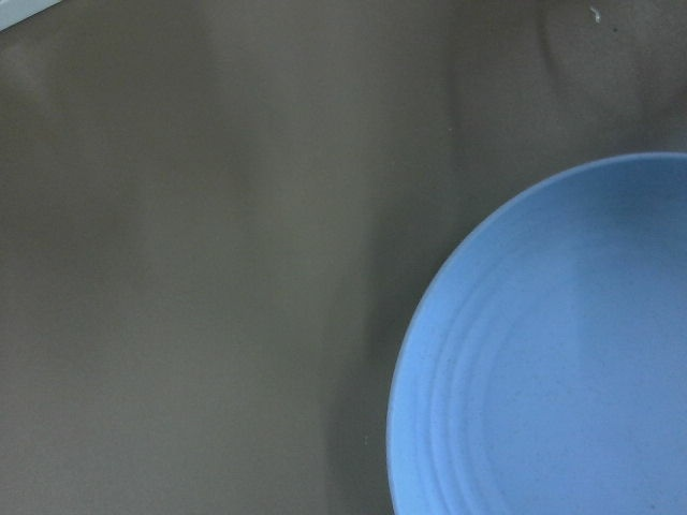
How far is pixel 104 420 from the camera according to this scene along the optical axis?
8.63 inches

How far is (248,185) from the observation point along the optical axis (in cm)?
22.5

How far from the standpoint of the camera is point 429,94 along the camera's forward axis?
230 mm

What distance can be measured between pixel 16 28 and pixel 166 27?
6.8 cm

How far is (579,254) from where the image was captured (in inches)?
8.98

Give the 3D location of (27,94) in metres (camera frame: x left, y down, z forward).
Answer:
(0.143, -0.075, 0.224)

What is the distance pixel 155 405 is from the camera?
220mm

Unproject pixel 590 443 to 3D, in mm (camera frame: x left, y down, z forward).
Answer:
(-111, 82, 224)

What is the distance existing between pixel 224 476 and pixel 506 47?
0.764 ft

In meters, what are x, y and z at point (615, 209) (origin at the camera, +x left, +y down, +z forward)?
(-0.122, -0.023, 0.224)

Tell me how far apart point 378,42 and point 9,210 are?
0.183 metres

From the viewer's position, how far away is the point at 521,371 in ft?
0.736

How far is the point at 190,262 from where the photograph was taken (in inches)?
8.79

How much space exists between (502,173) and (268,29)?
12.6 cm

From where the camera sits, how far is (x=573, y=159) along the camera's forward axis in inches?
9.08

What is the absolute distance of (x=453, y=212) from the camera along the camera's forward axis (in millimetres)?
228

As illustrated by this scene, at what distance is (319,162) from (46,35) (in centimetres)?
13.7

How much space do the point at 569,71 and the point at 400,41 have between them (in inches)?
3.14
